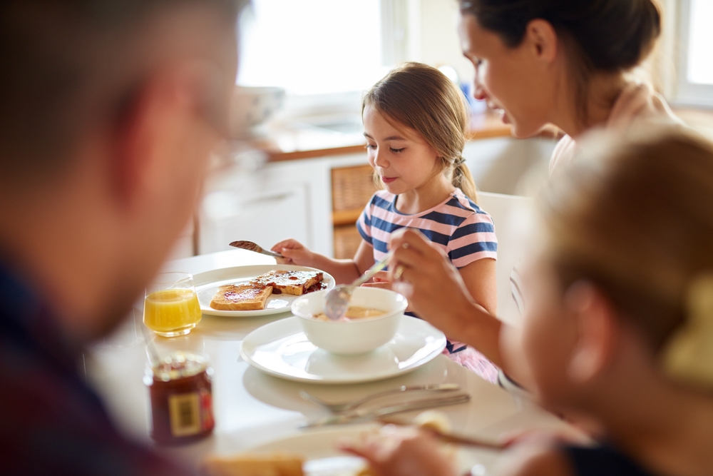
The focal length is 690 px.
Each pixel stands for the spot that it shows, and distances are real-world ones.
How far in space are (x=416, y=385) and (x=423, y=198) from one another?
902mm

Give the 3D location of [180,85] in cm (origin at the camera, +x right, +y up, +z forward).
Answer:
(-11, 10, 43)

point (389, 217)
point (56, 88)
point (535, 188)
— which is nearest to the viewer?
point (56, 88)

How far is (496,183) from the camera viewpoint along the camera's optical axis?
143 inches

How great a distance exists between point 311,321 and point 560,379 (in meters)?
0.51

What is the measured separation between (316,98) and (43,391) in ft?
11.7

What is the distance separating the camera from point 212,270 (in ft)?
5.65

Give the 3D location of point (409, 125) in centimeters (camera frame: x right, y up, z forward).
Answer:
(14, 30, 182)

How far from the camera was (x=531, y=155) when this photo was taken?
11.8 feet

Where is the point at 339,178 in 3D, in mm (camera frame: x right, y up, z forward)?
(-76, 271, 3109)

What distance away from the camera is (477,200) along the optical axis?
75.9 inches

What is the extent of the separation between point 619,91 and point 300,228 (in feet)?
6.23

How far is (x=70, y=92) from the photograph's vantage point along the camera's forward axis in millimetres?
402

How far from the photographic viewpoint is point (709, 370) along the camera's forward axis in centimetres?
58

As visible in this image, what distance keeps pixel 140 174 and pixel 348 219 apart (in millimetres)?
2754

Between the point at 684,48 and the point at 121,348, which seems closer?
the point at 121,348

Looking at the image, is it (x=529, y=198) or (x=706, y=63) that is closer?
(x=529, y=198)

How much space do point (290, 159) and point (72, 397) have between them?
2577 mm

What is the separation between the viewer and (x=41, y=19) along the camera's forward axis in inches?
15.5

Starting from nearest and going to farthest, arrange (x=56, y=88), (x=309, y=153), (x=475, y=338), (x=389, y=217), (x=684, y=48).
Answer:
(x=56, y=88)
(x=475, y=338)
(x=389, y=217)
(x=309, y=153)
(x=684, y=48)

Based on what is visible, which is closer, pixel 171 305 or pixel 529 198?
pixel 529 198

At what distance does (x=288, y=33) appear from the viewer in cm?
373

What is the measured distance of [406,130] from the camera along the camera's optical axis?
5.99ft
